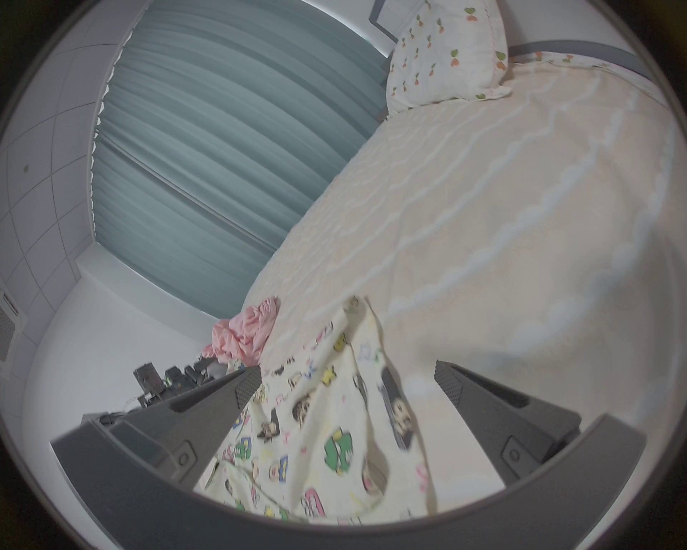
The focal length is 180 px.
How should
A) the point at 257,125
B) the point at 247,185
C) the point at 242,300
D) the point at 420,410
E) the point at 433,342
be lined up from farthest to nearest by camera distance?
the point at 242,300 → the point at 247,185 → the point at 257,125 → the point at 433,342 → the point at 420,410

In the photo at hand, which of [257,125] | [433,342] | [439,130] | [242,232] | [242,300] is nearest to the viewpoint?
[433,342]

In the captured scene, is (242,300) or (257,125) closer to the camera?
(257,125)

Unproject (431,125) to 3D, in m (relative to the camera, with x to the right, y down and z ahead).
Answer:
(0.197, -0.333, 0.318)

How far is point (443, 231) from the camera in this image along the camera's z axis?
0.177 metres

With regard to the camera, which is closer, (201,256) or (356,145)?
(356,145)

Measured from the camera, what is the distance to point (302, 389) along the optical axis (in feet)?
0.674

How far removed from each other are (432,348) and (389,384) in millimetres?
45

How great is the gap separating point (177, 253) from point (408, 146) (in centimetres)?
234.8

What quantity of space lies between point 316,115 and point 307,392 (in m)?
1.428

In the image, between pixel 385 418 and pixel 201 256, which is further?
pixel 201 256

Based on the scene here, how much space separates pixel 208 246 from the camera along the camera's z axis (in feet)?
5.219

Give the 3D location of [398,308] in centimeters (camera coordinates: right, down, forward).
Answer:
(5.4, 3.2, 17.6)

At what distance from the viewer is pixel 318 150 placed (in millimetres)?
1134

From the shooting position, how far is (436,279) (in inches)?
6.18

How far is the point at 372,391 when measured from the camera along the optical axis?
0.476 ft

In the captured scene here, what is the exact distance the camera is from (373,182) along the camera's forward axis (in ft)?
1.357

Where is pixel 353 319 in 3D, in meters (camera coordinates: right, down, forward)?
(0.012, 0.053, 0.220)

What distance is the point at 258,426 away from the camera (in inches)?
9.54

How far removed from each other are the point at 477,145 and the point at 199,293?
2.788 metres

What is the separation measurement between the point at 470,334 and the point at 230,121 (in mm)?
1628

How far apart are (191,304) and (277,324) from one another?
104.35 inches

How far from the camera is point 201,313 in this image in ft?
7.343
